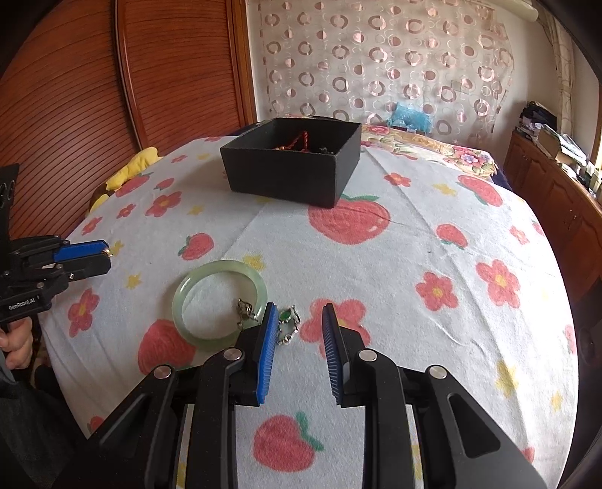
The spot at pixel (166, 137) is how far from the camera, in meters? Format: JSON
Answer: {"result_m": 0.818}
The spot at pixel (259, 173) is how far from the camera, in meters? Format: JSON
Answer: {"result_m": 0.225}
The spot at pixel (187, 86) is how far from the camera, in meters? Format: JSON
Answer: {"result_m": 0.791}
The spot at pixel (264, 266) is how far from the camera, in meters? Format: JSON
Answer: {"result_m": 0.178}
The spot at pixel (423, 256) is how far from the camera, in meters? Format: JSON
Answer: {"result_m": 0.175}
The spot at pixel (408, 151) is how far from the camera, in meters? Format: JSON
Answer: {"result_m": 1.003}
